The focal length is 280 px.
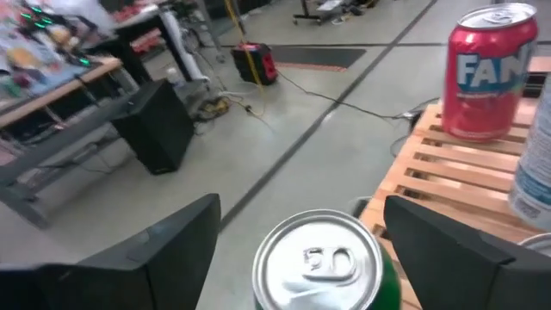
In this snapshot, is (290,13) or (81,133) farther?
(290,13)

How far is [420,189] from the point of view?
0.272m

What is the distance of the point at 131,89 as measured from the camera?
2.412 meters

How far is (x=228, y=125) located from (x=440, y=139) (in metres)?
2.340

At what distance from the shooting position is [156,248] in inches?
2.50

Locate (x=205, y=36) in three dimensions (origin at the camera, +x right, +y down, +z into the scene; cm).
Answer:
(-106.3, -177.2, 406.5)

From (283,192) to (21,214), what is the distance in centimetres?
198.6

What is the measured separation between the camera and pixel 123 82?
2.360 m

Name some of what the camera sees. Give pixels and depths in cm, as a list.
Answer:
- red Fanta can [485,71]: 24.2 cm

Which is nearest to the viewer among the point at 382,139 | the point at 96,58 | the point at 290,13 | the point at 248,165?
the point at 382,139

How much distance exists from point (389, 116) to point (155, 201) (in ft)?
5.879

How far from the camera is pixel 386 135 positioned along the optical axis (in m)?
1.855

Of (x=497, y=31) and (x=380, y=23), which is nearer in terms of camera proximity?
(x=497, y=31)

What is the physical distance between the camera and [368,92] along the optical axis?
7.576 feet

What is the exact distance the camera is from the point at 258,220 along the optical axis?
160.5 cm

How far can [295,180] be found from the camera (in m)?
1.773

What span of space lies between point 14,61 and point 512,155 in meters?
2.970

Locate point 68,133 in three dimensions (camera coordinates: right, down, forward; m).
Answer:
(-1.578, -0.179, 2.078)
